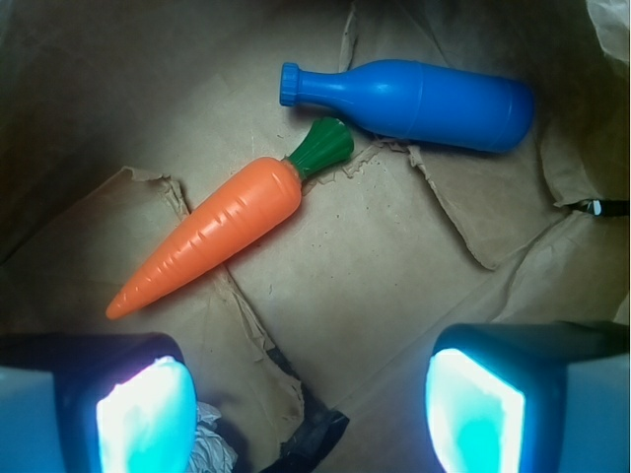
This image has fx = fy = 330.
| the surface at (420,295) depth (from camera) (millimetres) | 159 |
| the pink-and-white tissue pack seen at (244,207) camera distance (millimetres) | not found |
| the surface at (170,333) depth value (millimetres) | 150 |
